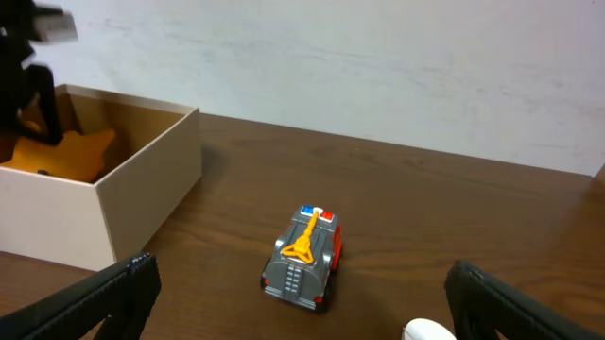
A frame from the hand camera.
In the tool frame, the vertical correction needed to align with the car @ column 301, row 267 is 9.6 cm down.
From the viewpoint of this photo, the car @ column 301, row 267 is 23.5 cm away.
